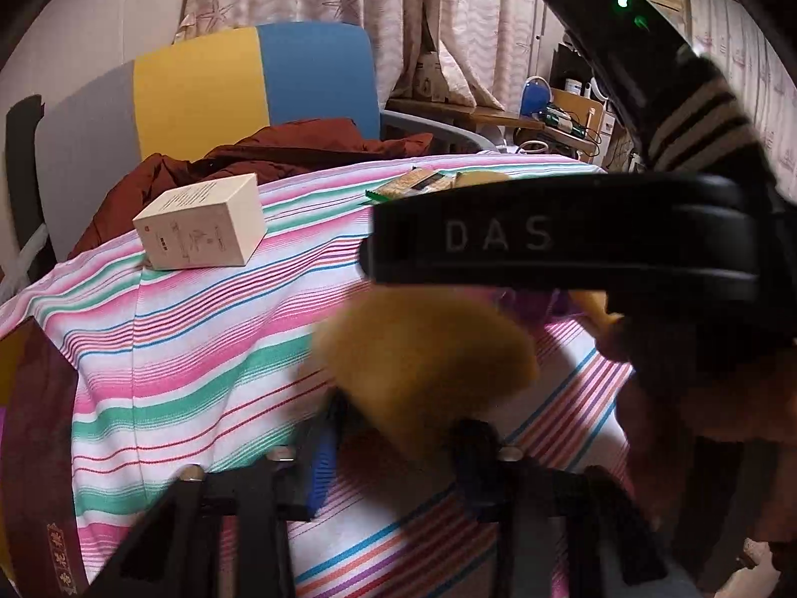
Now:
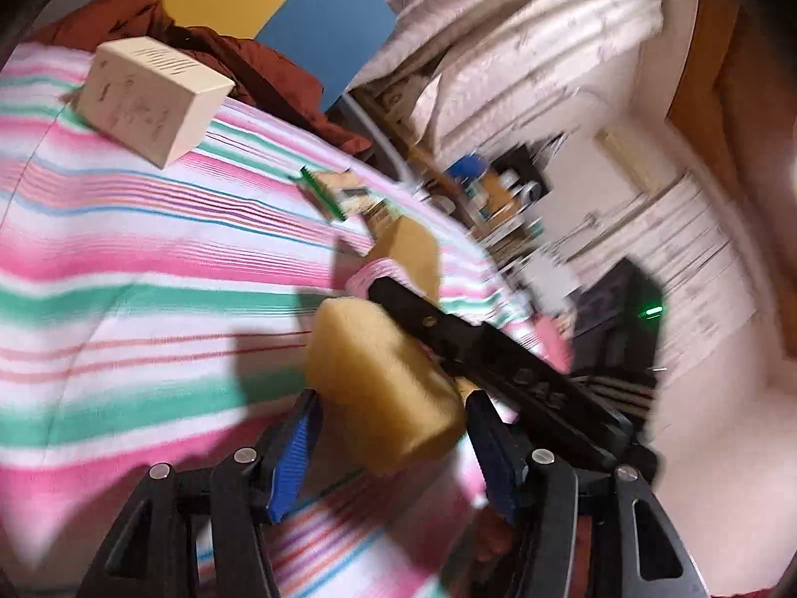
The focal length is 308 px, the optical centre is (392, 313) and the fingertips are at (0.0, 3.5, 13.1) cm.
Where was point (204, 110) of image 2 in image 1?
[245, 207]
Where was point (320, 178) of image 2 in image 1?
[386, 190]
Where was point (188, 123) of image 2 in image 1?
[236, 224]
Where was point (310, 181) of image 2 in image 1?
[380, 197]
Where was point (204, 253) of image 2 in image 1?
[304, 304]
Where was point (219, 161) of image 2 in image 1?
[292, 231]
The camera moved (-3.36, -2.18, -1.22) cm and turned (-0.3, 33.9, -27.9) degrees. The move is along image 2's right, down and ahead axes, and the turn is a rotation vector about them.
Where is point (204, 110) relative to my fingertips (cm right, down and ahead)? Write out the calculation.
Match in image 1: (245, 207)
Lens distortion: too large to triangulate
Depth: about 12.5 cm
Right of the camera: about -11.0 cm
Down from the camera: about -11.8 cm
From the fingertips = (right, down, depth) - fingertips = (-11.0, -11.8, 12.5) - (0.0, 3.5, 13.1) = (-11.0, -15.3, -0.6) cm
Between the fingers? no
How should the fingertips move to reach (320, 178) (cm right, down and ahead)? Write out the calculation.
Match in image 1: (386, 190)
Lens distortion: too large to triangulate
Depth: about 24.9 cm
Right of the camera: about -6.4 cm
Down from the camera: about -11.9 cm
From the fingertips = (right, down, depth) - fingertips = (-6.4, -11.9, 24.9) - (0.0, 3.5, 13.1) = (-6.4, -15.4, 11.8) cm
Between the fingers? no
